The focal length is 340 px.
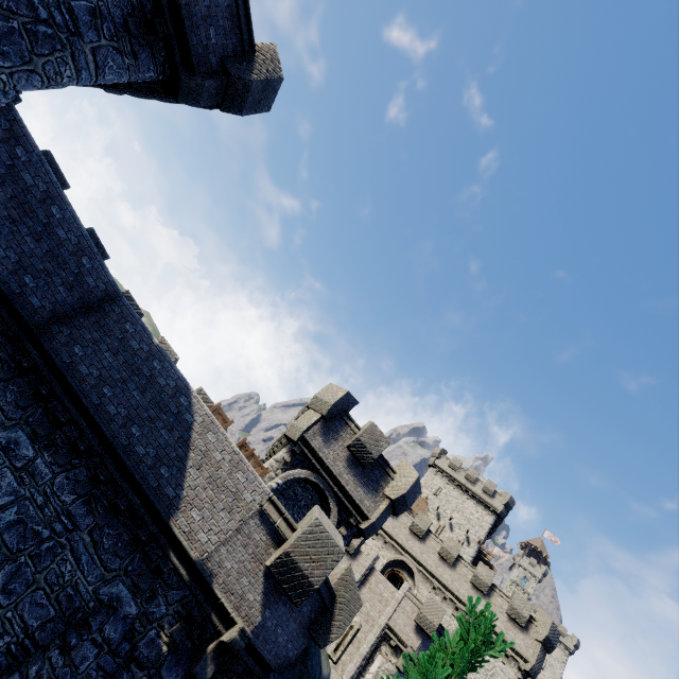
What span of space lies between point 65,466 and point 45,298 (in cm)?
491

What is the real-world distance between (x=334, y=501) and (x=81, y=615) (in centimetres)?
930

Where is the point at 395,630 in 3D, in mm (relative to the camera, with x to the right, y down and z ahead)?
(3694, 19314, 22516)

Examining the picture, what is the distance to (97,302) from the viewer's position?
11016 mm

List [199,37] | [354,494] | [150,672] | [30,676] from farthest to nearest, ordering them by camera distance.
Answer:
1. [354,494]
2. [199,37]
3. [150,672]
4. [30,676]

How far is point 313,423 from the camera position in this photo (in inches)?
635

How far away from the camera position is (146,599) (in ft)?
28.8

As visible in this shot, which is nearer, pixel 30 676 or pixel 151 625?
pixel 30 676

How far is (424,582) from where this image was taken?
28.3m

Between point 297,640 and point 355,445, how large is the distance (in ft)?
24.2

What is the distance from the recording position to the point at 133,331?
11.1m

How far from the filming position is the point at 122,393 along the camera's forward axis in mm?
10211

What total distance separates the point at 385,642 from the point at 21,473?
24212 mm

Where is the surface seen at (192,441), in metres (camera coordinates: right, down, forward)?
(-4.46, 3.11, 10.30)

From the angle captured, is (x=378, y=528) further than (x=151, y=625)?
Yes

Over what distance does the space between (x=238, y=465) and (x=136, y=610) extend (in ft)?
13.4

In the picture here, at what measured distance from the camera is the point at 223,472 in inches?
403

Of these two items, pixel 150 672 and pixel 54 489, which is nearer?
pixel 150 672

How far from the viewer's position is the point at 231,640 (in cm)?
851

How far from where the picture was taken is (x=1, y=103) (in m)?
7.75

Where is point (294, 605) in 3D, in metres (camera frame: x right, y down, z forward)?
(-1.23, 7.26, 9.27)

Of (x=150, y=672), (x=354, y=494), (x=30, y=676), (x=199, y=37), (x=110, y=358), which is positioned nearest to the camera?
(x=30, y=676)

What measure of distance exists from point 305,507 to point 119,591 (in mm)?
11005
